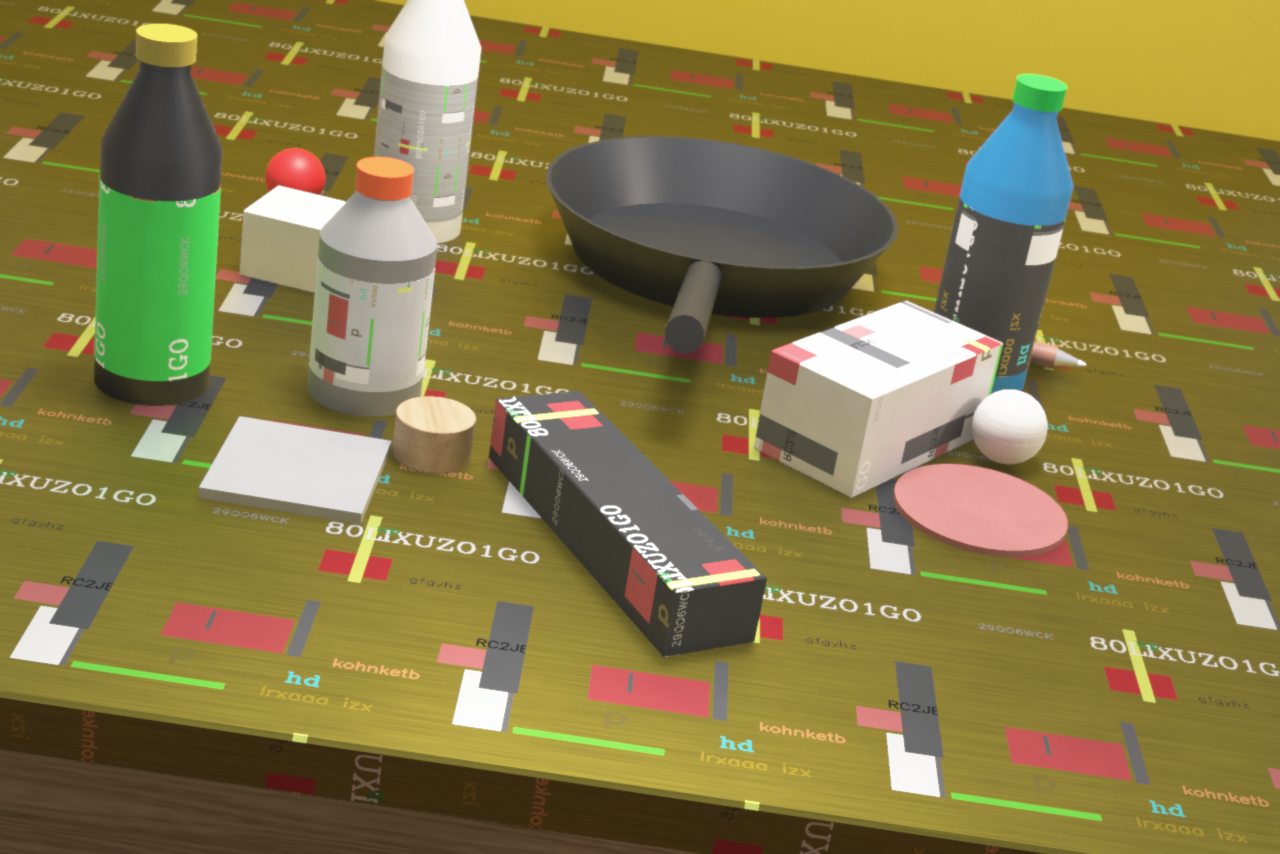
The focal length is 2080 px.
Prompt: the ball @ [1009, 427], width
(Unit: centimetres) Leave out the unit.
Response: 4.1

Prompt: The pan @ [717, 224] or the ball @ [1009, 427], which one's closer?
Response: ball

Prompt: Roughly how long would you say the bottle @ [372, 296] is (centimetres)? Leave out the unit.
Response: 14.1

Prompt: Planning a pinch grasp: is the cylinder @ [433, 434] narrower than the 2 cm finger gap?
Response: no

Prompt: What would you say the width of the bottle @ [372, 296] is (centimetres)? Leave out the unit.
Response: 6.1

